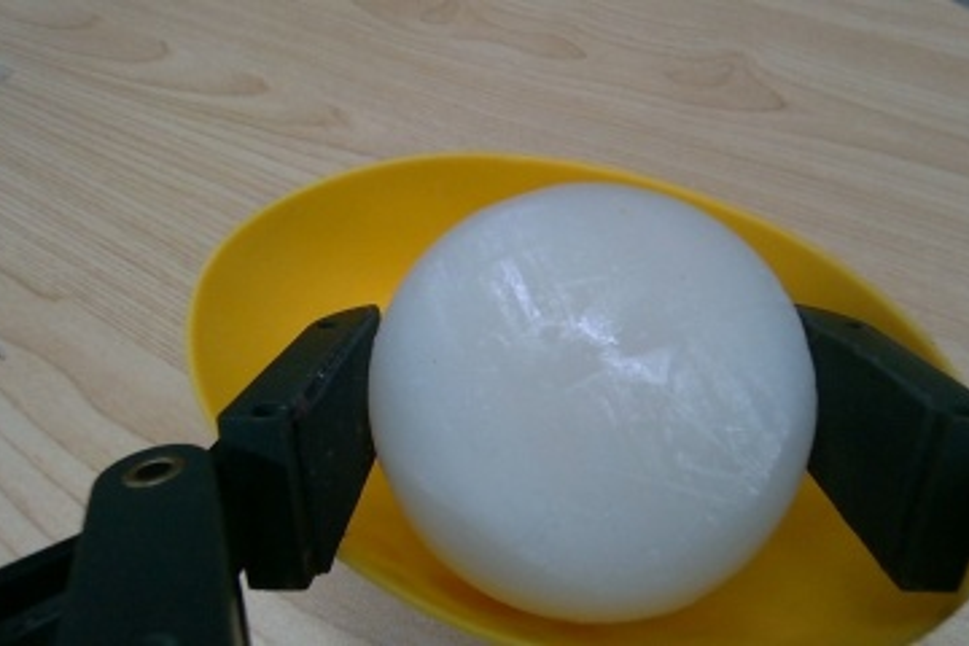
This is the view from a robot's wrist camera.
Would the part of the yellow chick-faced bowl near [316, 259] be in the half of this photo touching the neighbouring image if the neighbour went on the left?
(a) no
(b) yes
b
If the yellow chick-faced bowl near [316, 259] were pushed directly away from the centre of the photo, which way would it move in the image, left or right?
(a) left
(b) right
a
